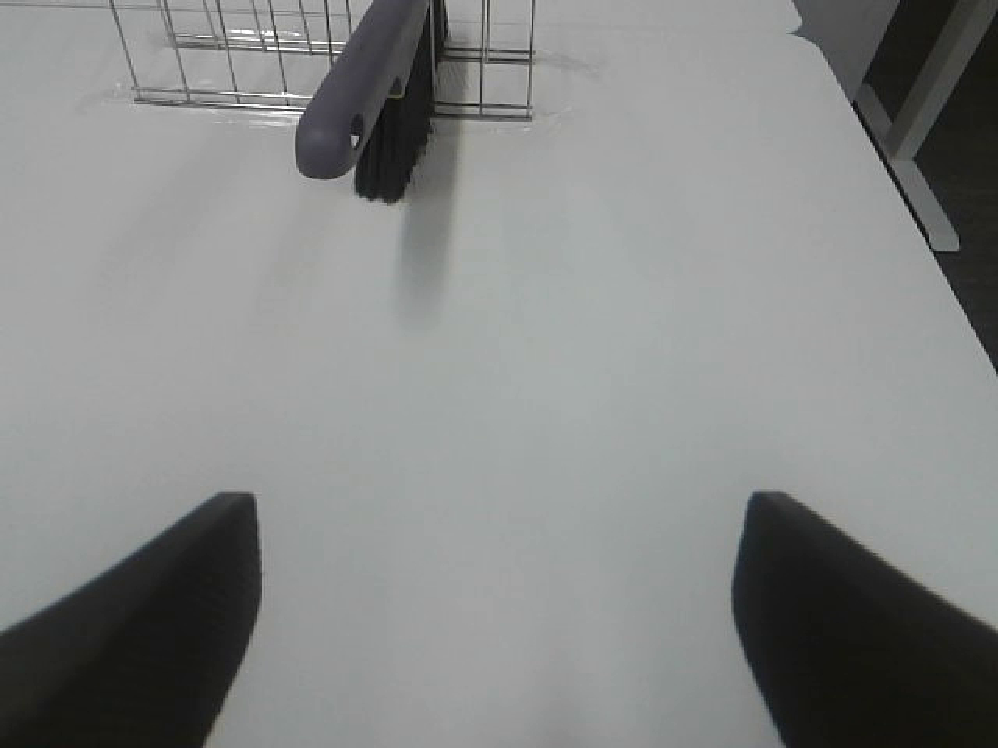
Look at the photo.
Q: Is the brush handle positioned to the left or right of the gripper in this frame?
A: left
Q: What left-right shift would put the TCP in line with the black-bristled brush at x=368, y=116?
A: 0.06m left
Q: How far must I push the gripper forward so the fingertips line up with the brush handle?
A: about 0.31m
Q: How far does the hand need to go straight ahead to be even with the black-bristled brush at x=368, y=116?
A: about 0.30m
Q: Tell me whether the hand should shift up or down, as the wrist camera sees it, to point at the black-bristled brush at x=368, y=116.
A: up
